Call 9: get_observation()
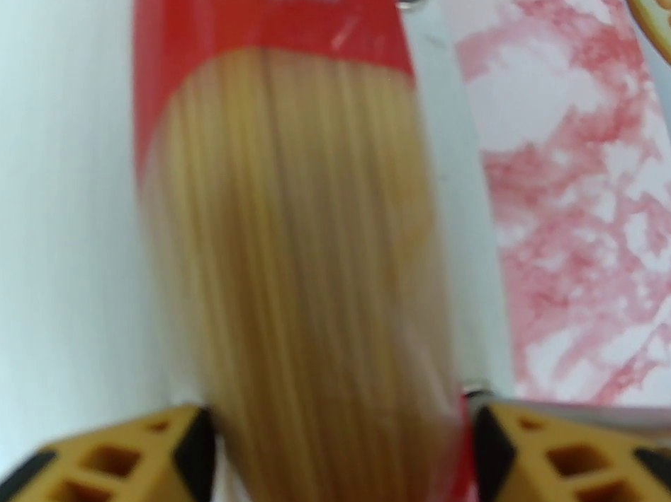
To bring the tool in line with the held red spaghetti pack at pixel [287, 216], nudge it left.
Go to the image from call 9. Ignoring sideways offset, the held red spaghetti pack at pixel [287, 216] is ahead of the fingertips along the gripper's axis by 3 cm.
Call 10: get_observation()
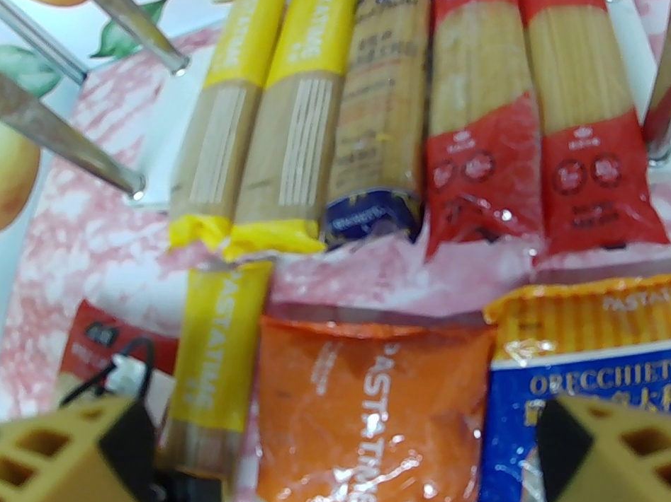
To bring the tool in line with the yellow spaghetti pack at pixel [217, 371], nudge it left.
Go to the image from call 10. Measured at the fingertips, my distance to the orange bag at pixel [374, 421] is 21 cm.
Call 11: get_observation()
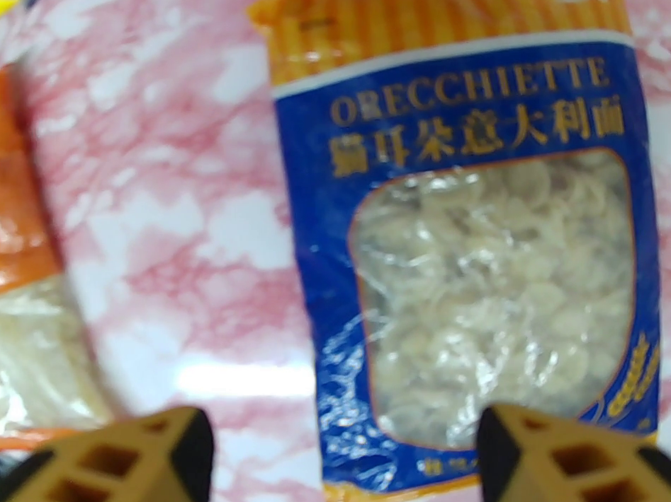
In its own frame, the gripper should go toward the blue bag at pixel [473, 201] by 5 cm to the right and 0 cm up.
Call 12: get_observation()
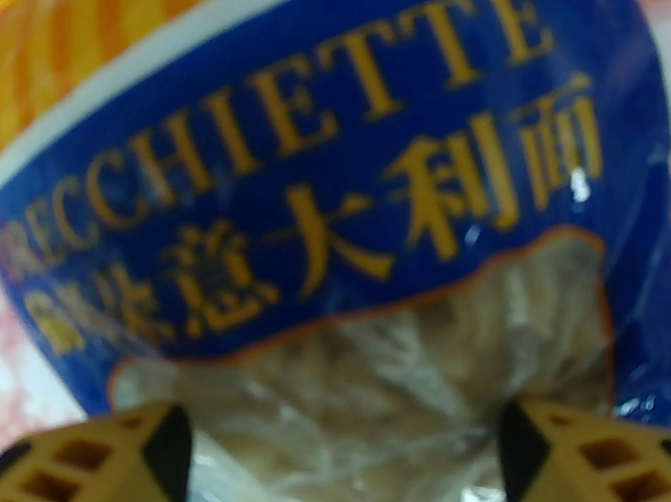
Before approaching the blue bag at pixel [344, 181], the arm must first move 0 cm to the left and 5 cm up.
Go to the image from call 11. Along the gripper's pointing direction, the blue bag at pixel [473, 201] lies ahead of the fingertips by 10 cm.
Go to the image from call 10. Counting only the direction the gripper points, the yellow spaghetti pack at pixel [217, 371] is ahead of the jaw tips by 21 cm.
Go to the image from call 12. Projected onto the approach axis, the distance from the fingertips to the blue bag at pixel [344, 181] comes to 1 cm.
